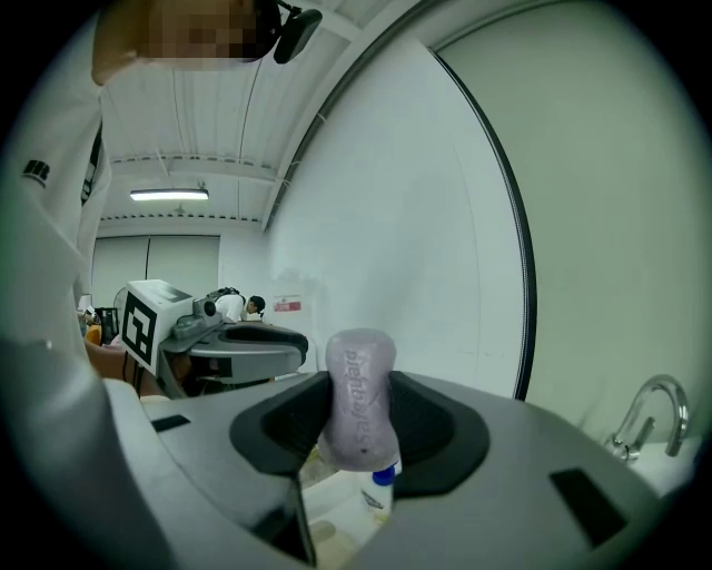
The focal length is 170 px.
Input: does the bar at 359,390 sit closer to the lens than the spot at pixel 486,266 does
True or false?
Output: True
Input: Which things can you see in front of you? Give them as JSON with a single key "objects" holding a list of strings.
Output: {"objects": ["pale purple soap bar", "chrome faucet", "white cube with black marker pattern", "ceiling light", "blue cap", "red and white wall sign", "people"]}
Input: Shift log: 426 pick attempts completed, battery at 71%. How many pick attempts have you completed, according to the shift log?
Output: I have completed 426 pick attempts.
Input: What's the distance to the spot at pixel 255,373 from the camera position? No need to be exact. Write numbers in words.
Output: Thirteen centimetres
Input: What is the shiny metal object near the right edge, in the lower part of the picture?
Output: A curved chrome faucet
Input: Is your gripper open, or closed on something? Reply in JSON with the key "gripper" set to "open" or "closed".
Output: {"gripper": "closed"}
